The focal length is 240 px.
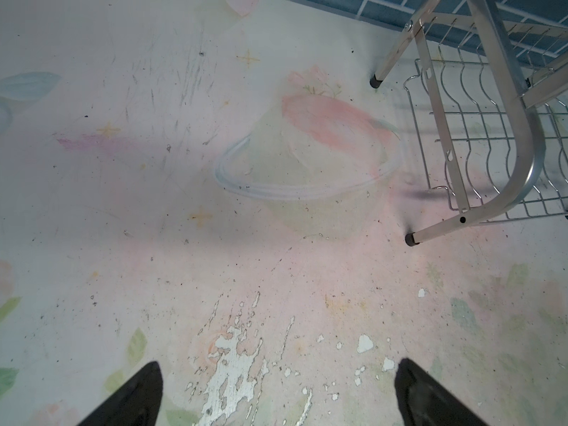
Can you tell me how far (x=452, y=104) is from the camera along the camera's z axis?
0.400 metres

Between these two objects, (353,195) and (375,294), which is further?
(353,195)

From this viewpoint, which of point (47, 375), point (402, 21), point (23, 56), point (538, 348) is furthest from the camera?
point (402, 21)

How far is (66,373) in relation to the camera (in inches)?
7.82

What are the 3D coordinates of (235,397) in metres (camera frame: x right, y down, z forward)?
(-0.047, 0.170, 0.224)

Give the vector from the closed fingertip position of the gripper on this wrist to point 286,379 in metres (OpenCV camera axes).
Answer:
(0.005, 0.106, 0.147)

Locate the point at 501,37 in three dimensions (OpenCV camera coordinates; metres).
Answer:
(0.174, -0.131, 0.205)

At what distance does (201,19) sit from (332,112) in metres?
0.210

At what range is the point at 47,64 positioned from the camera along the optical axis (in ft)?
0.876

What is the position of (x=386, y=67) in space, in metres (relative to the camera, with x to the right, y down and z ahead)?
(0.141, -0.186, 0.345)

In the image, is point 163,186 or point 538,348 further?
point 538,348

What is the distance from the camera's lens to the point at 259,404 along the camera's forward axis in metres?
0.227

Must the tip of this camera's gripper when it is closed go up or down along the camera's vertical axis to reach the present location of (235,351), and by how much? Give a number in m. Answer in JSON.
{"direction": "down", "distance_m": 0.076}

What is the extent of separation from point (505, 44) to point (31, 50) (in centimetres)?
46.0

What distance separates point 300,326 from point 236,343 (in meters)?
0.070

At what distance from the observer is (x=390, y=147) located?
34.8 centimetres

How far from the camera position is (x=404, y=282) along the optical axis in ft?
0.980

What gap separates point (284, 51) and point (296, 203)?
21.0cm

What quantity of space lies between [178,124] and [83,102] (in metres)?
0.100

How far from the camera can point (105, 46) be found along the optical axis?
0.949 feet

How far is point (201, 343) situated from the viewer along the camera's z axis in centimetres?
23.0

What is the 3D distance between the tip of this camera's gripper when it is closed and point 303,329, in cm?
17.7

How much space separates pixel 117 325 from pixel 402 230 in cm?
33.8

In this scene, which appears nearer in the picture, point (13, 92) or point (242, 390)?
point (242, 390)

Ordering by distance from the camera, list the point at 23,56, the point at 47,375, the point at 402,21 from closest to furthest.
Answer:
the point at 47,375
the point at 23,56
the point at 402,21

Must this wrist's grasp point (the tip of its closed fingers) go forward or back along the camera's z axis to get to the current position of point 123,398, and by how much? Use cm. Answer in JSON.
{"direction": "back", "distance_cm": 2.7}

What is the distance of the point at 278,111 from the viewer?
321 millimetres
